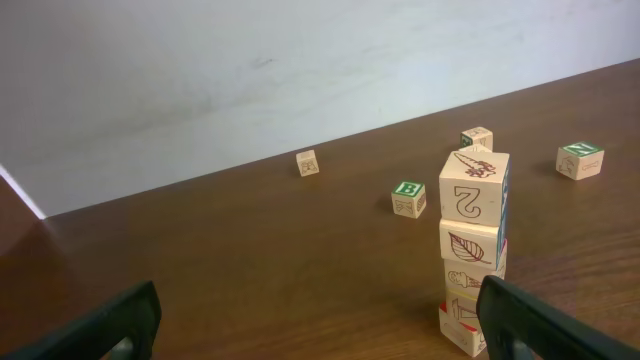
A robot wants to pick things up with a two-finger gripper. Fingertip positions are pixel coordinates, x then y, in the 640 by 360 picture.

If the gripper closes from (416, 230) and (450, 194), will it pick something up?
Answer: No

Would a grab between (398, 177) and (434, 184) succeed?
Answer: No

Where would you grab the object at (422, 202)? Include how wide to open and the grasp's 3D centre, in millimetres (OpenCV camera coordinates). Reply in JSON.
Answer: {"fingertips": [[383, 212], [437, 198]], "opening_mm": 66, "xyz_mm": [107, 30, 390]}

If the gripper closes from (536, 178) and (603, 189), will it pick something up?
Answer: No

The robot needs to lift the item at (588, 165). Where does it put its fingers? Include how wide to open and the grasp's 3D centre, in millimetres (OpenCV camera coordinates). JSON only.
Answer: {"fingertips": [[548, 156], [610, 179]], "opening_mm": 72, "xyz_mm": [298, -16, 375]}

